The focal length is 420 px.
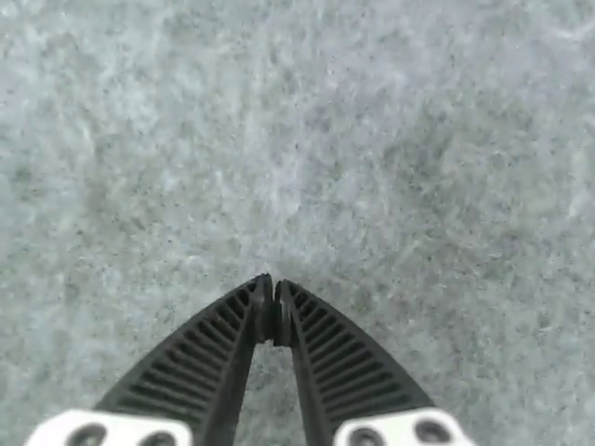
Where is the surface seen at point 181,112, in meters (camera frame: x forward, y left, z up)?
(0.130, 0.039, 0.034)

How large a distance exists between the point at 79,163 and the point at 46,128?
1.3 centimetres

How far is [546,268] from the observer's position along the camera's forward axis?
154 mm

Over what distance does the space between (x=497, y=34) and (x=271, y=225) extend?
10.8cm

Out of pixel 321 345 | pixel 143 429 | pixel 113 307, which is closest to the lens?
pixel 143 429

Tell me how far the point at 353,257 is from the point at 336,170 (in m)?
0.030

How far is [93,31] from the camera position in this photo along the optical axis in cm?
12.6

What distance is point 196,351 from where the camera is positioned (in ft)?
0.305

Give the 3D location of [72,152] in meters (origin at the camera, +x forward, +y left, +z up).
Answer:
(0.123, 0.069, 0.021)

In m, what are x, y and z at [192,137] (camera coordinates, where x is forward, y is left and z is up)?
(0.130, 0.035, 0.027)

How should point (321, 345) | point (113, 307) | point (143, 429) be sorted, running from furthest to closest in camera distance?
point (113, 307), point (321, 345), point (143, 429)

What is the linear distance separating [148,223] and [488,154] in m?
0.118

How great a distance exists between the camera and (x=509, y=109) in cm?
15.3

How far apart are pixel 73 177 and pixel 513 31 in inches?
6.21

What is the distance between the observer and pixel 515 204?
0.497ft

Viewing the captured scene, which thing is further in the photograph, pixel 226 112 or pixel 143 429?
pixel 226 112

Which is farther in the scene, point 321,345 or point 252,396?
point 252,396

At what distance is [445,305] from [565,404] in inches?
2.41

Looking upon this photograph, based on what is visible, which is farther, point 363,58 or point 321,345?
point 363,58

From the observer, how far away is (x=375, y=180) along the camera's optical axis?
0.142 m

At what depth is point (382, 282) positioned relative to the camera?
141mm

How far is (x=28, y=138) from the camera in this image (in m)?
0.121

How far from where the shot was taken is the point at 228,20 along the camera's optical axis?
5.26 inches
